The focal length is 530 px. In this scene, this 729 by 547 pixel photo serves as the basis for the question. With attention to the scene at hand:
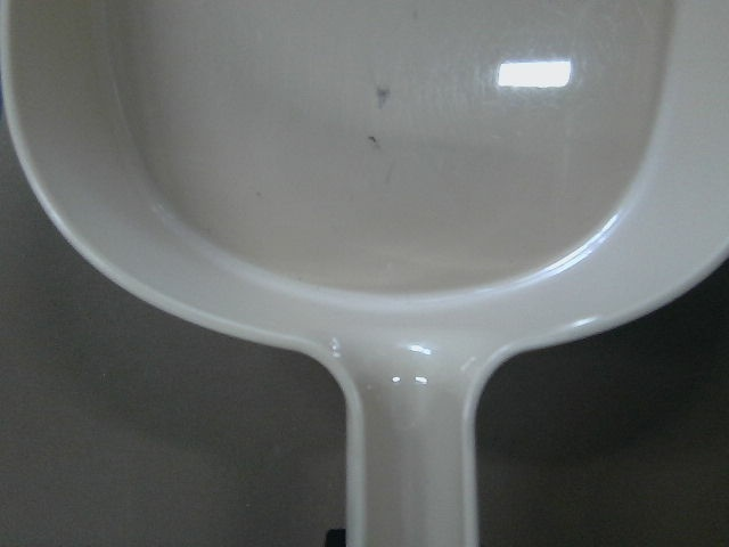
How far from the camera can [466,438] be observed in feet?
0.51

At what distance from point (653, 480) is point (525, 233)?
4.57 inches

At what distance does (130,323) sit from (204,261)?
5.7cm

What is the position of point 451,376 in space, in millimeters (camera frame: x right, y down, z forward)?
(25, 29, 156)

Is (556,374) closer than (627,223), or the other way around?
(627,223)

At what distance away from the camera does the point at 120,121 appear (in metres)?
0.19

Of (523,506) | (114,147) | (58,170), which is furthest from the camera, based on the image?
(523,506)

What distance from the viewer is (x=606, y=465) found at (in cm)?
21.4

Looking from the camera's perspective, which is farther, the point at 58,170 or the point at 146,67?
the point at 146,67

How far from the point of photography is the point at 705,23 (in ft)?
0.59

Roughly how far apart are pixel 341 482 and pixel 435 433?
8.2 cm

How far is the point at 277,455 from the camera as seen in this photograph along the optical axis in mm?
215

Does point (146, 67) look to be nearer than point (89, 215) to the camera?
No

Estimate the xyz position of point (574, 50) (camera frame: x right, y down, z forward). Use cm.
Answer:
(7.5, -8.1, 19.0)

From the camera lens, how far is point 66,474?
0.22 meters

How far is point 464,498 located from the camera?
15.8 cm

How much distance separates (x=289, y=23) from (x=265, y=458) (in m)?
0.17

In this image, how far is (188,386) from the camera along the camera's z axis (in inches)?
8.54

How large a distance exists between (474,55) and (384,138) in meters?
0.04

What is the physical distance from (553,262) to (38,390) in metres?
0.21

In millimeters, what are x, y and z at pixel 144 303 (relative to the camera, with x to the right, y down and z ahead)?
(-90, 11, 216)

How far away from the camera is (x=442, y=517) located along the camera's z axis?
0.15 meters

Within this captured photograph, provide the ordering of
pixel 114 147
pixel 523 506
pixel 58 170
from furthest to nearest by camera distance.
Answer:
pixel 523 506 > pixel 114 147 > pixel 58 170
